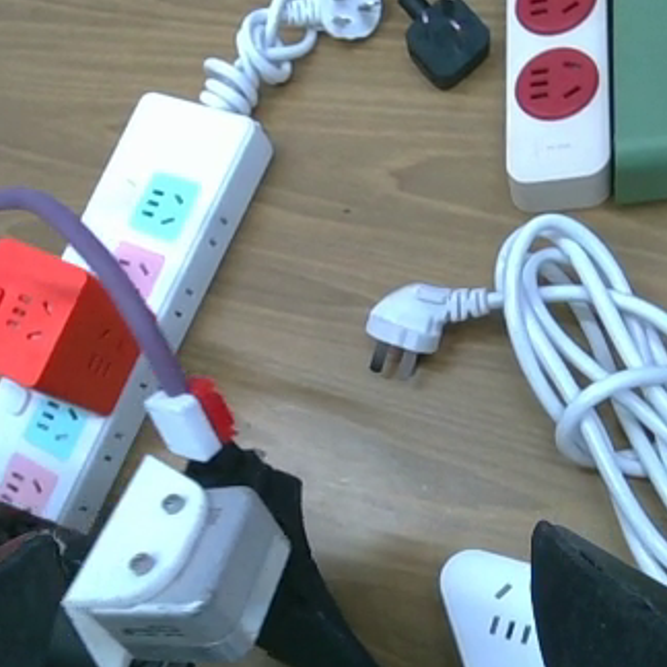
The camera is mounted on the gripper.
In the image, which direction should the red cube adaptor be nudged to increase its distance from the white plug, left or right?
A) right
B) left
Answer: B
If the photo were rotated 180 degrees, which side of the white plug would the red cube adaptor be on, left or right?
A) right
B) left
Answer: A
To drag a selection box from the center of the green strip at x=657, y=27 to the center of the white plug in top-origin pixel coordinates, would the y displacement be negative or positive?
A) positive
B) negative
Answer: A
If the image were mirrored left to right before planning, on which side, right or left, would the long white power strip at x=163, y=252 appear?
A) left
B) right
Answer: B
If the camera wanted to lean toward the red-outlet strip at x=565, y=58, which way would it lean, right or left?
A) left
B) right
Answer: B
For someone facing the lens head-on, which arm, right or left, would have to reach across their body to touch the long white power strip at x=163, y=252?
A) right
B) left
Answer: B
